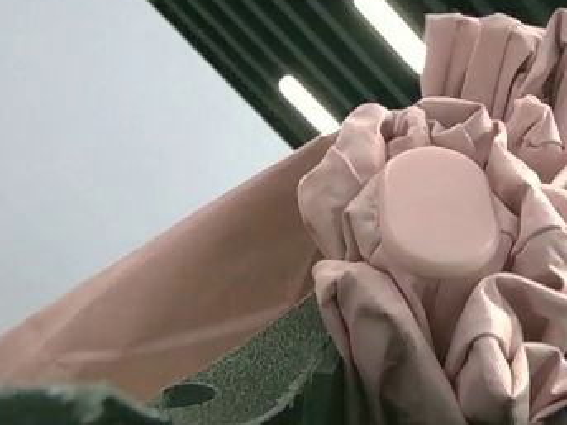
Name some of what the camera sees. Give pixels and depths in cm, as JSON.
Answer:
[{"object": "pink top cap", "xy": [435, 214], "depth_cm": 10.1}]

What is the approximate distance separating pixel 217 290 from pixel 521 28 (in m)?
0.079

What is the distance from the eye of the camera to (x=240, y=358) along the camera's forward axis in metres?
0.090

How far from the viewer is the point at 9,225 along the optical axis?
2.441ft

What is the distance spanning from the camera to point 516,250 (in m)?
0.099

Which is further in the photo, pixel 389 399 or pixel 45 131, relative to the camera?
pixel 45 131

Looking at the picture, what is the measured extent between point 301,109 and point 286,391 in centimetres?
293.2

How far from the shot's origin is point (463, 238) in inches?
3.85

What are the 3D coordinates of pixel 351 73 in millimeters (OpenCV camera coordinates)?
(253, -516, 2654)

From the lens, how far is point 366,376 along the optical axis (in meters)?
0.089

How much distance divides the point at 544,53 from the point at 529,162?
0.023 meters

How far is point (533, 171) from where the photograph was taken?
0.375ft

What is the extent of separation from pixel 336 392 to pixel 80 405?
0.140ft

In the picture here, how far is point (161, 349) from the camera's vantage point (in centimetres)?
15.4

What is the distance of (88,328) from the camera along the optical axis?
15.6 cm

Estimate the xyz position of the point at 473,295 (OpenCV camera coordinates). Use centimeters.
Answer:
(2.5, 1.1, 9.3)

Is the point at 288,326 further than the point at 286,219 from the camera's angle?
No

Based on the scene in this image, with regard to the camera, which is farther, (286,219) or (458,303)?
(286,219)
